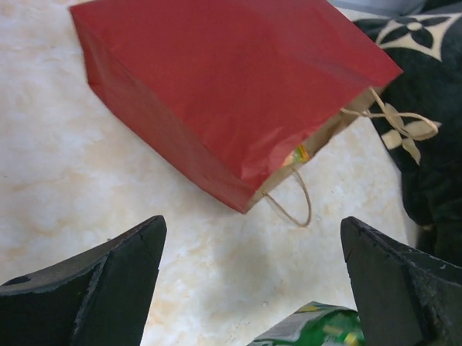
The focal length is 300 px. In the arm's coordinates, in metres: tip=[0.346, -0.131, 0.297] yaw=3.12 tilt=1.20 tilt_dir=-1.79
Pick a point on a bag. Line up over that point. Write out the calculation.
Bag: at (231, 85)
Spot straight below the gripper: (159, 254)
Offset right in the image ~ 0.028 m
Offset up in the image ~ 0.153 m
Image right, in the arm's axes = (cos(yaw), sin(yaw)) = (cos(3.12), sin(3.12)) = (-1.000, 0.022)
Image up, in the arm's axes = (-sin(yaw), cos(yaw)) = (-0.022, -1.000)
Move = offset right * image right + offset up * image up = 0.028 * (-1.000, 0.022) + 0.153 * (-0.022, -1.000) = (-0.031, -0.152) m
New position = tip + move = (0.346, -0.131) + (-0.031, -0.152) = (0.315, -0.283) m
Distance to move = sqrt((-0.031)**2 + (-0.152)**2) = 0.155 m
Lined up to begin with (within 0.02 m)? 0.155 >= 0.02, so no
